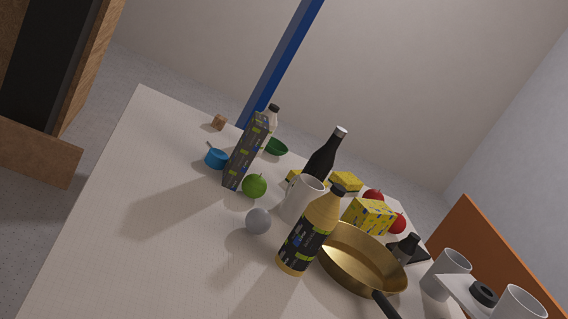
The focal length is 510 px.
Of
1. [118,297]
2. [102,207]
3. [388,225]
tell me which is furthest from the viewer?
[388,225]

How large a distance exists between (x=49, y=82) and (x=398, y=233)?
5.639ft

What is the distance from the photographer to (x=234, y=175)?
1176 mm

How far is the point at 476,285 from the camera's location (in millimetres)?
1115

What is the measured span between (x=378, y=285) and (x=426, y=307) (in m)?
0.137

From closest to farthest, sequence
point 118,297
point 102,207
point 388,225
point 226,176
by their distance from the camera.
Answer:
point 118,297 < point 102,207 < point 226,176 < point 388,225

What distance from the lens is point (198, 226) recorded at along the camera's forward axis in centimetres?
99.3

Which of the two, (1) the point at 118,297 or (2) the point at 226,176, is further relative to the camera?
(2) the point at 226,176

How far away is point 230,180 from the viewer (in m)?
1.181

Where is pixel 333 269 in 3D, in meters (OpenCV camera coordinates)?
(0.105, 0.232, 1.065)

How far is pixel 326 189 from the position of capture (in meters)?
1.496

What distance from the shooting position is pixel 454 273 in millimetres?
1207

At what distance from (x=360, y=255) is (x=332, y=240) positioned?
7.8cm

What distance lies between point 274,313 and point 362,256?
409 millimetres

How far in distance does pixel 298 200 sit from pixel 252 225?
160 mm

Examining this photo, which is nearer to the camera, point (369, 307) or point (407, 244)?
point (369, 307)

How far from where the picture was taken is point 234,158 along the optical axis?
46.28 inches

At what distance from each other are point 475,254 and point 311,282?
782mm

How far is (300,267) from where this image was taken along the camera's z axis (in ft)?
3.297

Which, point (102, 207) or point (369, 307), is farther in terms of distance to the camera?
point (369, 307)

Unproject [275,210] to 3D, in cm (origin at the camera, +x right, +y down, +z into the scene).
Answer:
(-2.1, 12.2, 121.7)

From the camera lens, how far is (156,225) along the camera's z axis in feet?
3.055

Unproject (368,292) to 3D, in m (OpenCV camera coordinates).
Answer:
(0.176, 0.276, 1.054)
